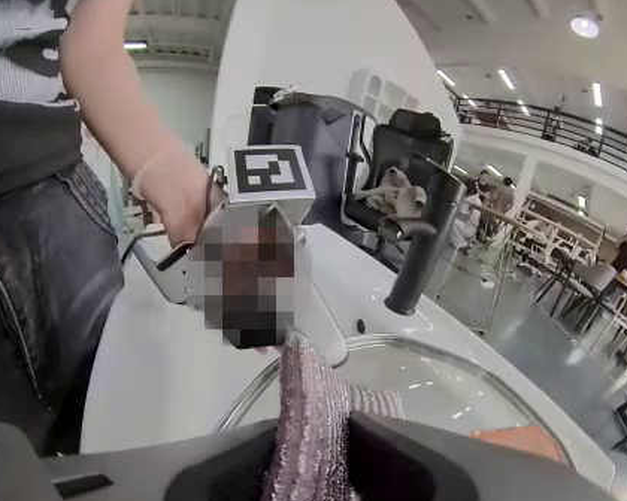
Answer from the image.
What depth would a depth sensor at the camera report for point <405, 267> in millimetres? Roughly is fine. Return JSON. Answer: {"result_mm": 269}
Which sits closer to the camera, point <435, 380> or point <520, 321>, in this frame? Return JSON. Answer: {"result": "point <435, 380>"}
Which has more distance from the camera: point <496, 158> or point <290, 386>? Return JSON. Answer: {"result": "point <496, 158>"}
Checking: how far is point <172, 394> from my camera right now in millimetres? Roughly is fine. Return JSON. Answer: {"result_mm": 147}
